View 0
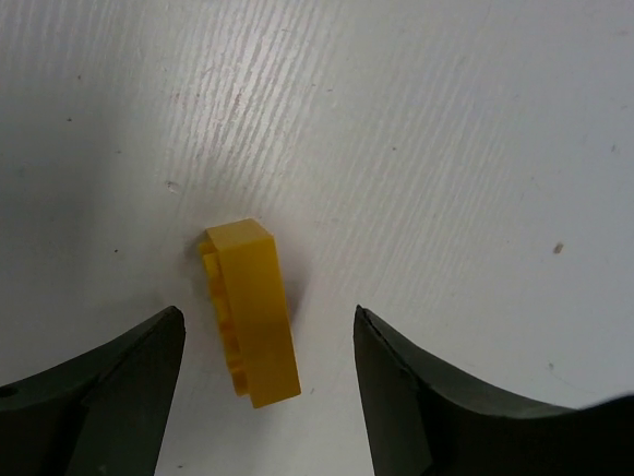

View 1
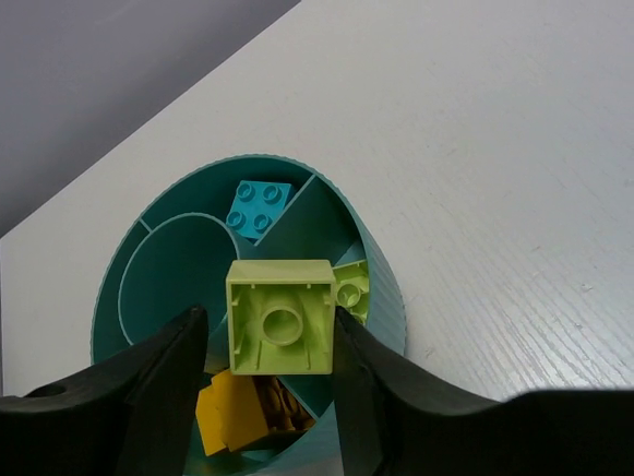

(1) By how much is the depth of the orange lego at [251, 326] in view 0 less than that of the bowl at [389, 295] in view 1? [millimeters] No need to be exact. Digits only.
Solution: 33
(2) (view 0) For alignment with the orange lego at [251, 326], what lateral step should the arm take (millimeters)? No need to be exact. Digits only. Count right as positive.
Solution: -5
